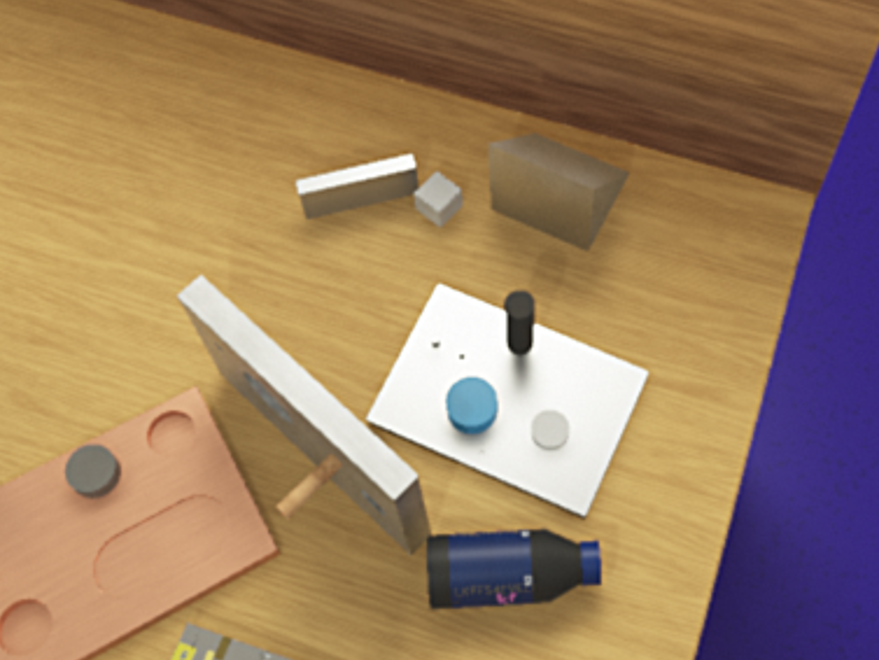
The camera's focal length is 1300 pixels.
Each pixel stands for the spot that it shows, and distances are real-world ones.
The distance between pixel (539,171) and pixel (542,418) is 18.1 cm.
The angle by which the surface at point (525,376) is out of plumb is 90 deg.
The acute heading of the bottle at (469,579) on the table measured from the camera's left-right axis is 2 deg.
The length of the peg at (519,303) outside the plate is 6.9 cm.
